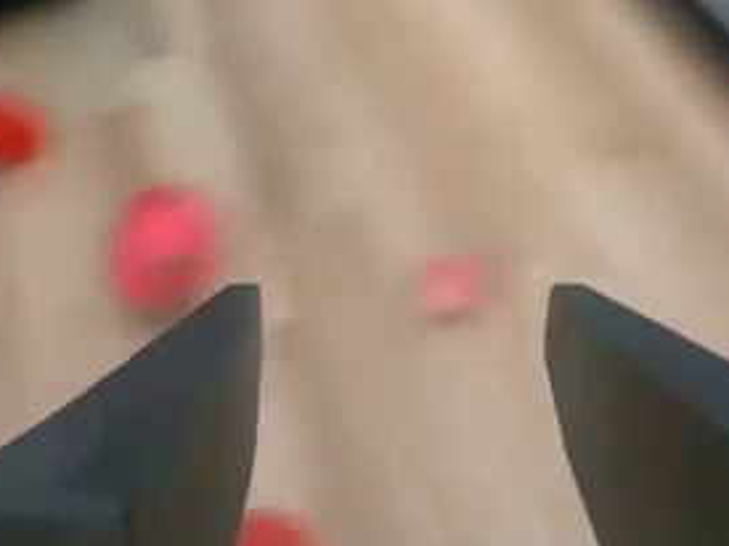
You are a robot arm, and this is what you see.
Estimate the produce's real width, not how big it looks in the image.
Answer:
I'd estimate 0.049m.
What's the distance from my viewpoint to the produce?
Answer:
The camera is 0.383m from the produce.
